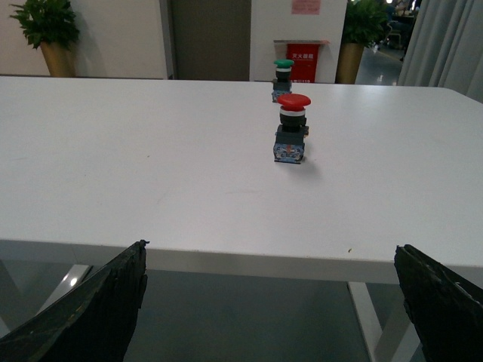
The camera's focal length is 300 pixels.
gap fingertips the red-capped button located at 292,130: 27.3 centimeters.
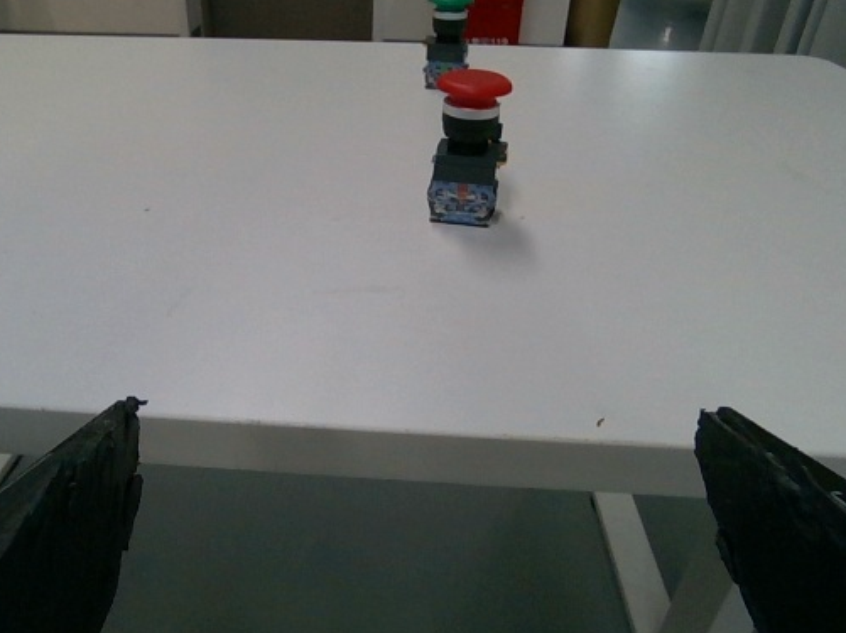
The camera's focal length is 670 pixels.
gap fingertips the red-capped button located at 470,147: 27.1 centimeters.
